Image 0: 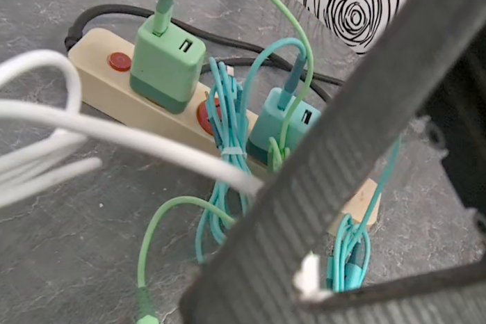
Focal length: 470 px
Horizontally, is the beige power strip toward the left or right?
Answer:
left
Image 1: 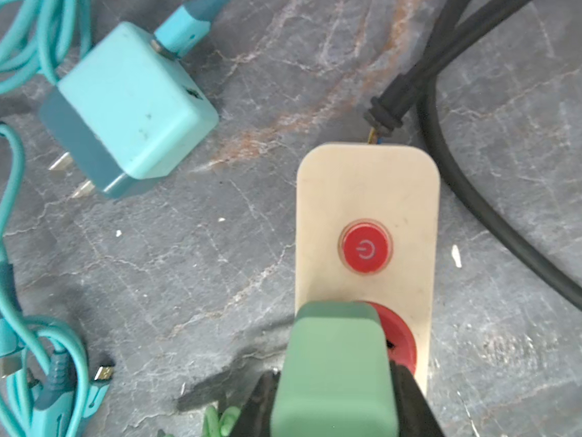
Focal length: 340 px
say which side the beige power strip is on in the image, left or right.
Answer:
right
